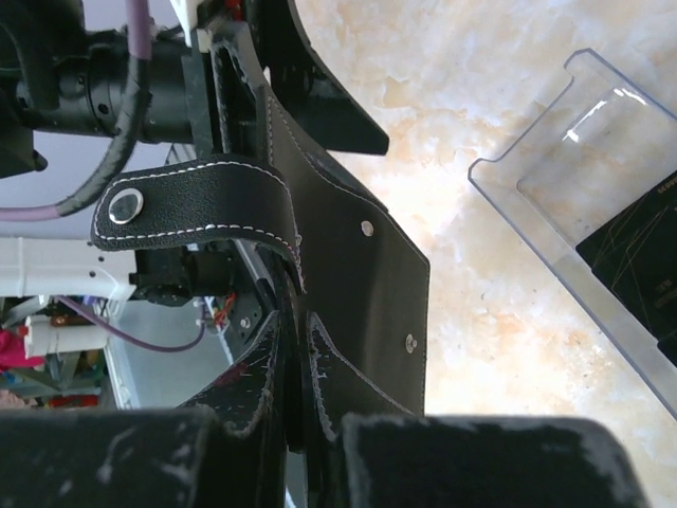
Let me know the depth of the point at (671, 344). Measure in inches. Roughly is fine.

10 in

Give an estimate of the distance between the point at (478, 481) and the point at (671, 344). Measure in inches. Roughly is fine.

12 in

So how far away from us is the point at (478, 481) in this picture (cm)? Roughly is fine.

3 cm

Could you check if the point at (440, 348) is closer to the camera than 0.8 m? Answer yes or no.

Yes

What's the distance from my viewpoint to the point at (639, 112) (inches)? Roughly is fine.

11 in

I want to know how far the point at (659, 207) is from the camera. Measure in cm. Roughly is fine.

28 cm

